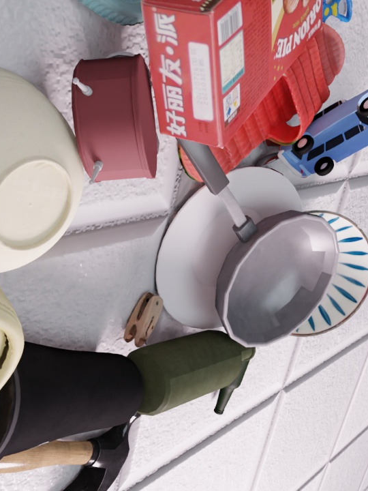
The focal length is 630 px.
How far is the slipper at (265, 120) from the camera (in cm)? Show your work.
Edge pixels: (189, 176), (344, 45)
Real span parallel to the image plane ≈ 21.4 cm
Apparent span = √((344 − 189)² + (176 − 45)²) = 203 px
Depth = focal length × real span / apparent span = 630 × 21.4 / 203 = 66.4 cm
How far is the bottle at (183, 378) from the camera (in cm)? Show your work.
Edge pixels: (142, 382), (254, 352)
Real span parallel to the image plane ≈ 13.4 cm
Apparent span = √((254 − 142)² + (382 − 352)²) = 116 px
Depth = focal length × real span / apparent span = 630 × 13.4 / 116 = 72.8 cm
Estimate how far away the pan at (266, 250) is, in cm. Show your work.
Edge pixels: (204, 144), (249, 346)
Real span parallel to the image plane ≈ 22.6 cm
Apparent span = √((249 − 204)² + (346 − 144)²) = 207 px
Depth = focal length × real span / apparent span = 630 × 22.6 / 207 = 68.8 cm
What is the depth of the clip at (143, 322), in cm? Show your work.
Edge pixels: (158, 295), (134, 344)
Real span parallel to the image plane ≈ 5.9 cm
Apparent span = √((158 − 134)² + (344 − 295)²) = 55 px
Depth = focal length × real span / apparent span = 630 × 5.9 / 55 = 67.6 cm
